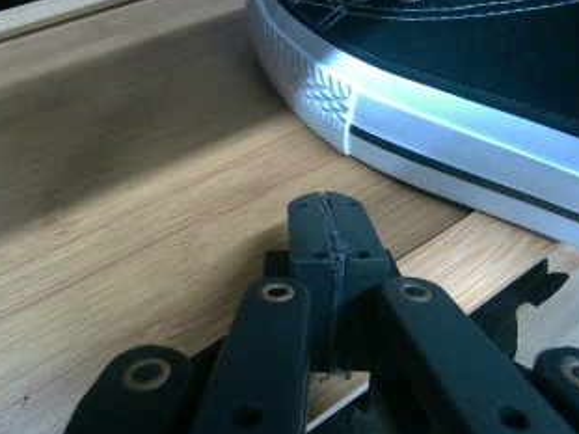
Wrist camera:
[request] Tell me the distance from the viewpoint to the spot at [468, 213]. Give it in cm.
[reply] About 12.0 cm.
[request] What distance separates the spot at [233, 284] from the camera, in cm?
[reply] That's 10.9 cm.
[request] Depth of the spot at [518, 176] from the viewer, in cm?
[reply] I'd estimate 10.4 cm.
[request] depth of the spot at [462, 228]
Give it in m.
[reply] 0.113 m or so.
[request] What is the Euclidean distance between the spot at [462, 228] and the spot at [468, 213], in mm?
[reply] About 9 mm.
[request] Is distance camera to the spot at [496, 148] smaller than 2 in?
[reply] No.
